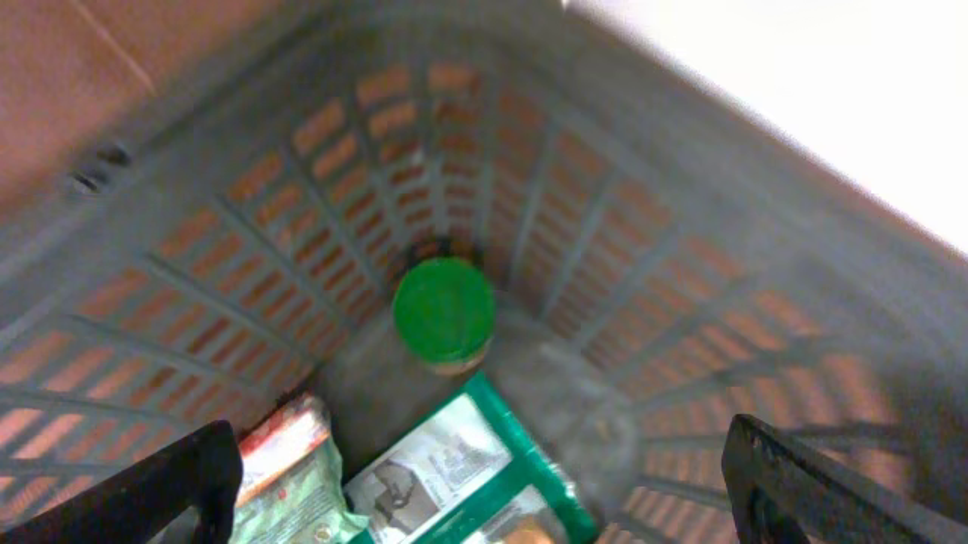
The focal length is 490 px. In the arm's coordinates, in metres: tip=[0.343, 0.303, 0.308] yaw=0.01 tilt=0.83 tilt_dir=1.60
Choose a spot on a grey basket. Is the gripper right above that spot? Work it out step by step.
Grey basket: at (723, 292)
Spot straight below the gripper: (489, 458)
Error right in the picture ~ 0.108 m
Error up in the picture ~ 0.071 m
Picture right, in the arm's axes = (cos(yaw), sin(yaw)) = (cos(0.01), sin(0.01)) = (1.000, 0.010)
Picture up, in the arm's axes = (-sin(yaw), cos(yaw)) = (-0.010, 1.000)
Move = error right * picture right + error up * picture up = 0.108 * (1.000, 0.010) + 0.071 * (-0.010, 1.000) = (0.107, 0.072) m
Goal = tip + move = (0.343, 0.303) + (0.107, 0.072) = (0.450, 0.375) m
Distance to move = sqrt(0.107**2 + 0.072**2) = 0.129 m
Lined up (within 0.02 m)? 0.129 >= 0.02, so no
